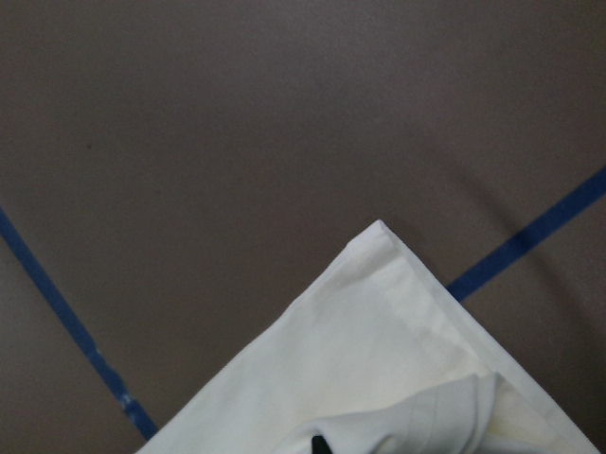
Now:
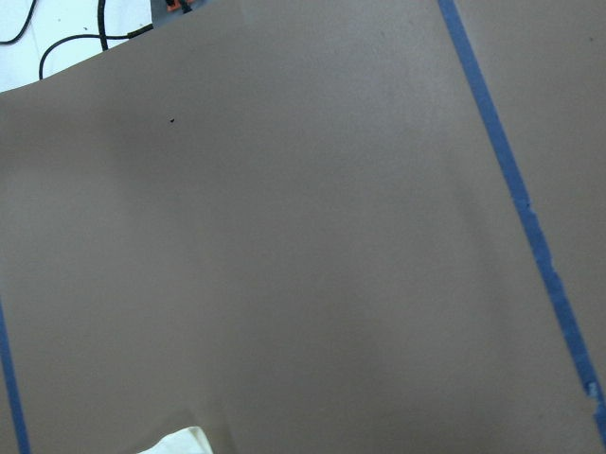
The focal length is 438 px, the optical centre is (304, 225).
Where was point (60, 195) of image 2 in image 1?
out of view
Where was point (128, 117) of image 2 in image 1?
out of view
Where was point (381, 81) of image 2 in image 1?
out of view
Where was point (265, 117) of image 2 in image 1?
out of view
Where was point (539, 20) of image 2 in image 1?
out of view
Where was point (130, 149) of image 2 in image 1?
out of view
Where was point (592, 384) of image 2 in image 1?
out of view
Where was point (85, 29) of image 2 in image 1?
out of view
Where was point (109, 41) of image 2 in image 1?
out of view
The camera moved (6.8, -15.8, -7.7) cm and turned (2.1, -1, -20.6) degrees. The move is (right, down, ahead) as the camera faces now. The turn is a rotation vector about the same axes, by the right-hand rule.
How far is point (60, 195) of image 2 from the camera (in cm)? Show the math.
Match in image 1: out of view, so can't triangulate
Depth ≈ 35.1 cm
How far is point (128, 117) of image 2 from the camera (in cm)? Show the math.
Match in image 1: out of view, so can't triangulate
Depth ≈ 34.6 cm
